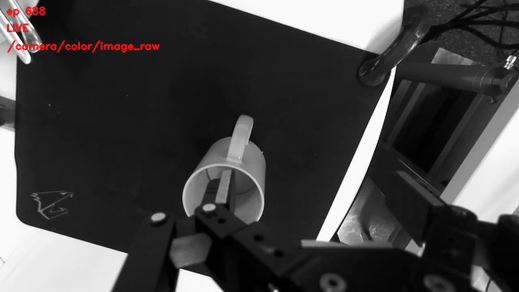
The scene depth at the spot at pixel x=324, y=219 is 0.39 m.
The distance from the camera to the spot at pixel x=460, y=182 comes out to 0.34 m.
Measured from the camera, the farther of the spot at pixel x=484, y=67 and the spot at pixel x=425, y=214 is the spot at pixel x=484, y=67.
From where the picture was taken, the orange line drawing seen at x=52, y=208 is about 0.41 m away.
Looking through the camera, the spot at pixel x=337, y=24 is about 0.31 m away.
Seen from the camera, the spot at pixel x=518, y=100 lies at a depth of 0.31 m.
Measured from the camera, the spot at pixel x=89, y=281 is 0.45 m away.
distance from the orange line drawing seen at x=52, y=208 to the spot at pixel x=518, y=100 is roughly 0.61 m
